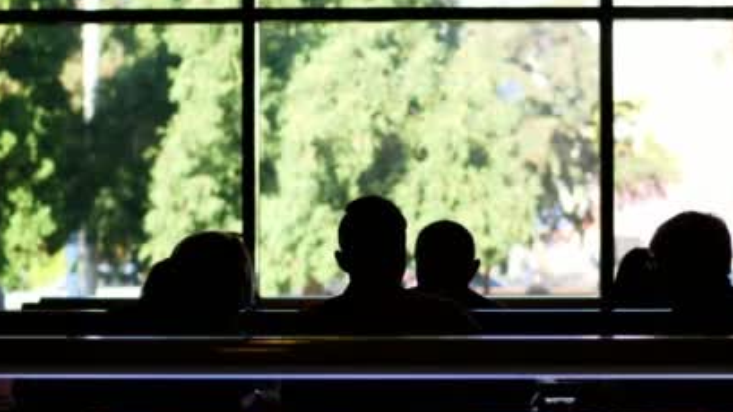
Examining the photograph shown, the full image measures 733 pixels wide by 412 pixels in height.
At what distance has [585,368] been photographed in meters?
2.30

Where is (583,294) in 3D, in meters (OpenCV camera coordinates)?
(1.00, 0.41, 6.94)

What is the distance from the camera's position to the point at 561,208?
693 cm

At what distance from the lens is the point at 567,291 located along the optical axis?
693 centimetres

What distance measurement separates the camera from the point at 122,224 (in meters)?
7.01

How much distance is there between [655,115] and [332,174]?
1516 mm

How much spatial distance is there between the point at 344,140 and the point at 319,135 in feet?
0.39

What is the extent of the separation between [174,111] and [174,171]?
10.9 inches

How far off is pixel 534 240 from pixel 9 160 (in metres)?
2.47

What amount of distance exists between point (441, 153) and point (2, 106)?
205cm

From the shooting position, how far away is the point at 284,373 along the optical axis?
213 centimetres

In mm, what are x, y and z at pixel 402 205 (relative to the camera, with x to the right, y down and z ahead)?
(166, -4, 6979)

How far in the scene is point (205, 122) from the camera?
7.04 meters

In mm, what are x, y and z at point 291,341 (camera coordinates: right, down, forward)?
(-110, 198, 2210)

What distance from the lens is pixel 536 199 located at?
6922mm

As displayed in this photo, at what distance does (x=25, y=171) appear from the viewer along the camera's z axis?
23.2ft

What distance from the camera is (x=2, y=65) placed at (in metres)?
7.05

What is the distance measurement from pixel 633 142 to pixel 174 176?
2.13m
